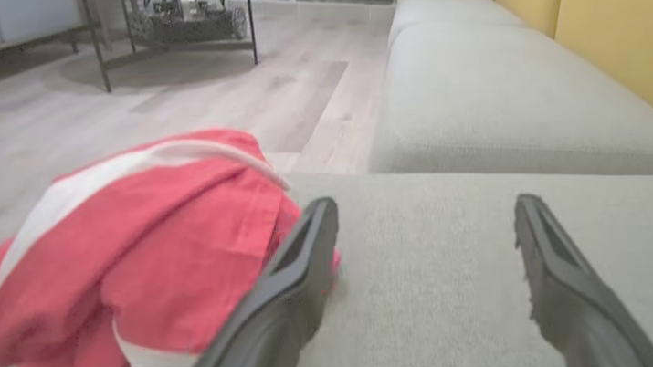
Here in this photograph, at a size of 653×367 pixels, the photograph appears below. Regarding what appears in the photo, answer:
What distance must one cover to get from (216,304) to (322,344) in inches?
3.06

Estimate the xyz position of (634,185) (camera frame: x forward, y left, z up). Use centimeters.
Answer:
(44.2, -33.6, -0.6)

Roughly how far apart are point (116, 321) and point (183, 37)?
2.481 meters

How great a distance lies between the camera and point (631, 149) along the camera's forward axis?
62.4cm

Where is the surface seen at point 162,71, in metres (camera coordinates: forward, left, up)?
(2.183, 0.737, 0.515)

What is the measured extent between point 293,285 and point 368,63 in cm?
229.1

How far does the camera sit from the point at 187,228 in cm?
29.1

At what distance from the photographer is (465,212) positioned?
42.9cm

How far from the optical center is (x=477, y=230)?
1.307 ft

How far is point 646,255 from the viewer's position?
0.343m

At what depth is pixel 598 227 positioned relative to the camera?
38.1 centimetres

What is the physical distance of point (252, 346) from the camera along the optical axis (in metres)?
0.078

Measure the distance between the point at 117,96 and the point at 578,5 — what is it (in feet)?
5.632

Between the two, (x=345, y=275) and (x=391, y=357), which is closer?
(x=391, y=357)

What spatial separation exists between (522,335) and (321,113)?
1439 millimetres

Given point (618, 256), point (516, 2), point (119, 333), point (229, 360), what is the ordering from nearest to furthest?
point (229, 360), point (119, 333), point (618, 256), point (516, 2)

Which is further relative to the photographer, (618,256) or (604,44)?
(604,44)

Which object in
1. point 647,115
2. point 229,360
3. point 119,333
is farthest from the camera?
point 647,115

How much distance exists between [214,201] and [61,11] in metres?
2.427

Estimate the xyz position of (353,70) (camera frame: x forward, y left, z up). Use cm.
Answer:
(216.6, -12.9, 54.8)

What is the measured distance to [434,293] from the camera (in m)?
0.338

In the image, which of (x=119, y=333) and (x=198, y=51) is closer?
(x=119, y=333)

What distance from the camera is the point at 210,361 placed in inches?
2.99
